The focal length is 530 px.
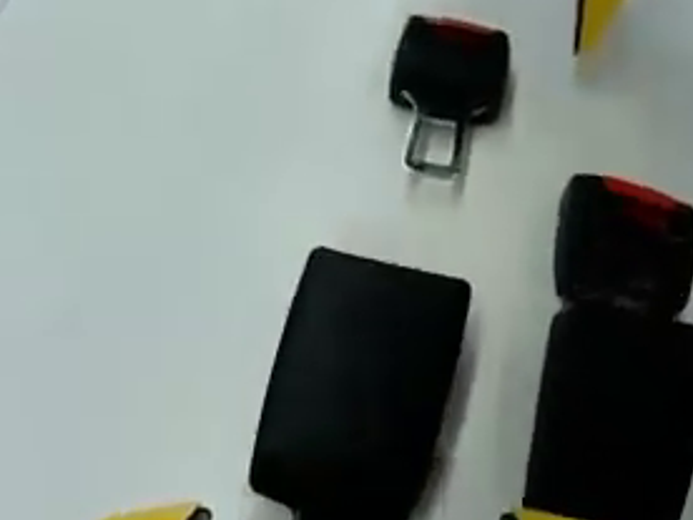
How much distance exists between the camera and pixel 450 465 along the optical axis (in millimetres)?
154

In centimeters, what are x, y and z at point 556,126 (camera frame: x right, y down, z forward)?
(9.4, -5.9, 22.0)

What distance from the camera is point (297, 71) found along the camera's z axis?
0.237 meters

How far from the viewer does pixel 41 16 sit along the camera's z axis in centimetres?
27.8

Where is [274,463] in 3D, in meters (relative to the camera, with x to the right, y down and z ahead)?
(-0.019, 0.053, 0.132)

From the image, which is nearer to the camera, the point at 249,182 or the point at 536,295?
the point at 536,295

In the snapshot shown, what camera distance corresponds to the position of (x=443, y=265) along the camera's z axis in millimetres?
187

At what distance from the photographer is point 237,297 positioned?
182mm

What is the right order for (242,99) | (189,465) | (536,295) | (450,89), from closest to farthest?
1. (189,465)
2. (536,295)
3. (450,89)
4. (242,99)

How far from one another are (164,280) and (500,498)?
137mm

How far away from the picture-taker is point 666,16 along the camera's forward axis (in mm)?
271

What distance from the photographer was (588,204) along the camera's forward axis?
0.169 metres

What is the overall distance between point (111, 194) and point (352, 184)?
10.0 centimetres

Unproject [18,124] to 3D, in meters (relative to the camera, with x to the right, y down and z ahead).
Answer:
(-0.168, -0.069, 0.229)

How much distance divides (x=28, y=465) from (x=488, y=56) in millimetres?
238

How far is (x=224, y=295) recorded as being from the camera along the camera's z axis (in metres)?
0.183

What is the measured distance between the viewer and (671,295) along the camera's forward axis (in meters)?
0.157

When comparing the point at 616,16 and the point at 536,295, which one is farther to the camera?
the point at 616,16

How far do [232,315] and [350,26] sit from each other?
0.533ft

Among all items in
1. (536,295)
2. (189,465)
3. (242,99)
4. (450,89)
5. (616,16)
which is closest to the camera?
(189,465)

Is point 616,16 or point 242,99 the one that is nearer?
point 242,99

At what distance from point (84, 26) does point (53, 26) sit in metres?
0.026

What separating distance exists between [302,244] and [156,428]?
8.2cm
